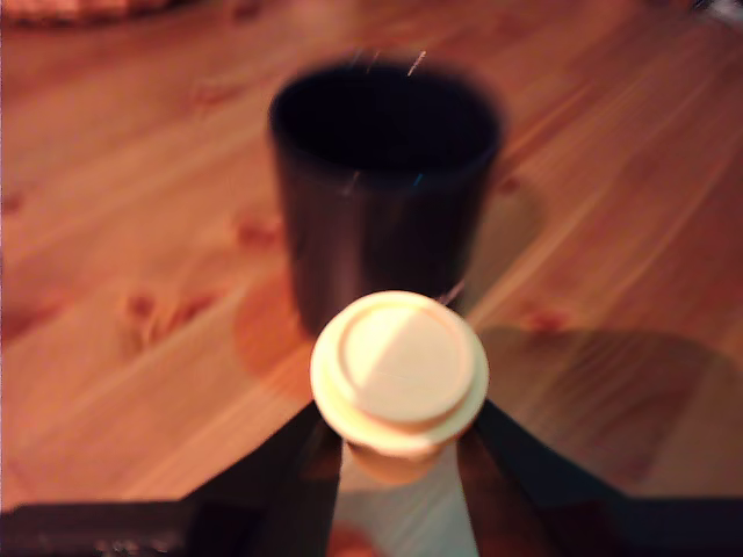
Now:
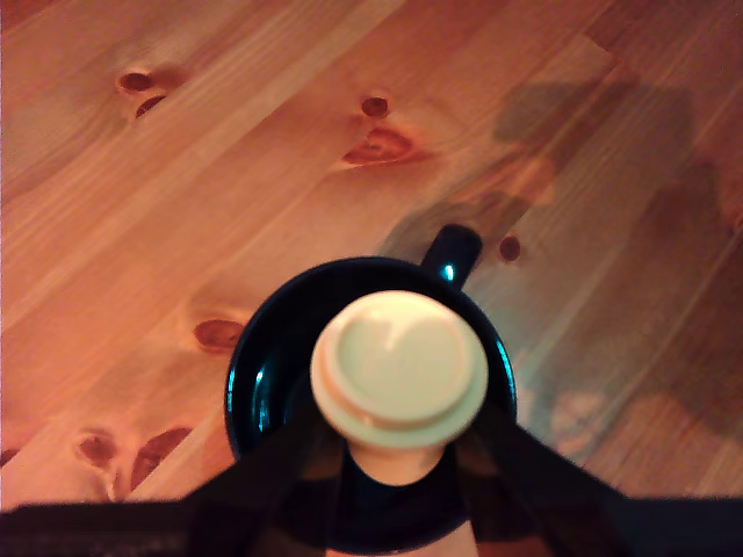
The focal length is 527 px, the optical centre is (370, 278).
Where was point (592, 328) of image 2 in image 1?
[596, 234]
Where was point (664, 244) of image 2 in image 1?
[652, 182]
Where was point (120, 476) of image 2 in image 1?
[157, 325]
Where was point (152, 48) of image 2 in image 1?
[218, 76]
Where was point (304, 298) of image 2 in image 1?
[332, 89]
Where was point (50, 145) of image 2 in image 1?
[132, 125]
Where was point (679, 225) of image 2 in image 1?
[663, 171]
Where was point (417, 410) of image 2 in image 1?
moved
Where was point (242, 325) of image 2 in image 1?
[276, 228]
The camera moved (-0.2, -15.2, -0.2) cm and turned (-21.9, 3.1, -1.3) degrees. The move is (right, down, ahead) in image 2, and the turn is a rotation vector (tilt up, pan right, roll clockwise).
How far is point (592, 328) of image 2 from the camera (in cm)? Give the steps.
In image 1: (596, 234)
Lens distortion: small
Without the rotation = (596, 234) rotated by (21.9, -3.1, 1.3) degrees = (589, 23)
Shift in y = 23 - 328 = -305 px
Pixels from centre = 23 - 278 = -255 px
Depth = (focal length * move down - pixels from centre * move ahead) / shift = (527 * (-15.2) - (-255) * (-0.2)) / (-305) = (-8010.4 - 51) / (-305) = -8061.4 / (-305) = 26.4 cm
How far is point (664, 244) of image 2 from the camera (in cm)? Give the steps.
In image 1: (652, 182)
Lens distortion: small
Without the rotation = (652, 182) rotated by (21.9, -3.1, 1.3) degrees = (661, -40)
Shift in y = -40 - 244 = -284 px
Pixels from centre = -40 - 278 = -318 px
Depth = (focal length * move down - pixels from centre * move ahead) / shift = (527 * (-15.2) - (-318) * (-0.2)) / (-284) = (-8010.4 - 63.6) / (-284) = -8074 / (-284) = 28.4 cm
